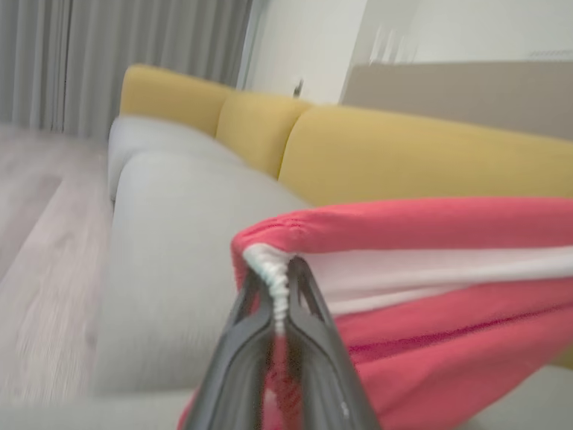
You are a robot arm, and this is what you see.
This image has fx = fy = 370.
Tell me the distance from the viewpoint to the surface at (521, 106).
38.2 inches

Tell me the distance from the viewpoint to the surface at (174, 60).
126.3 inches

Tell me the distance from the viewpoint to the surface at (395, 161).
36.7 inches

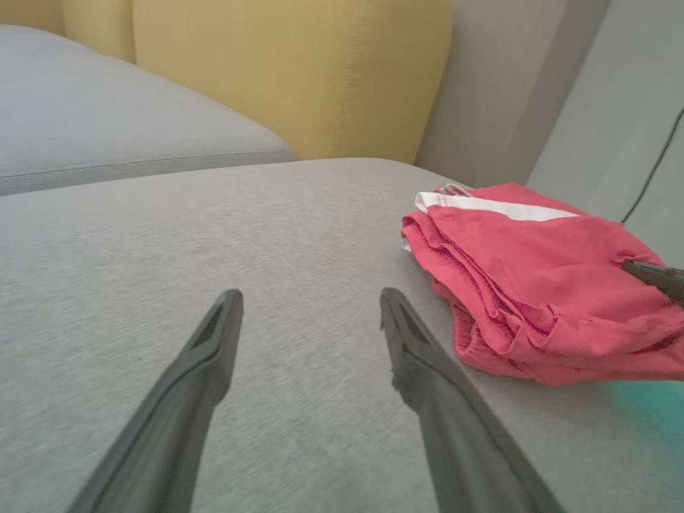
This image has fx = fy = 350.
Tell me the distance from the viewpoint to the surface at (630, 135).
32.8 inches

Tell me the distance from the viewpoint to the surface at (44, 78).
25.6 inches

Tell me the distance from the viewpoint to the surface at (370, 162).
21.8 inches

